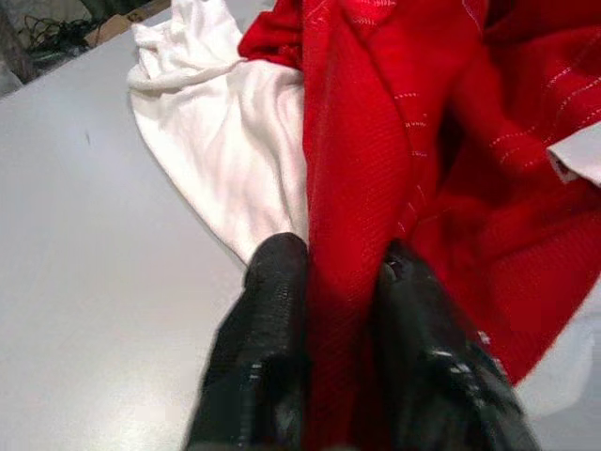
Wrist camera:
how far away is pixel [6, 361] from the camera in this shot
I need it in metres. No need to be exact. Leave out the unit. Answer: 0.20
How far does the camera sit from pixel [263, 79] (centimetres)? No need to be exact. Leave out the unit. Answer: 25
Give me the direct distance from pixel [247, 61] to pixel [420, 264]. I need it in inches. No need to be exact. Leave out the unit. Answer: 10
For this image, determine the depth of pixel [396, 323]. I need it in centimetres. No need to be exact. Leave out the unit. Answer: 7
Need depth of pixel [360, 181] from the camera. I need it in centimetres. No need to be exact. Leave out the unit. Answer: 8
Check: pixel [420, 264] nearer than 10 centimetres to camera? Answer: yes
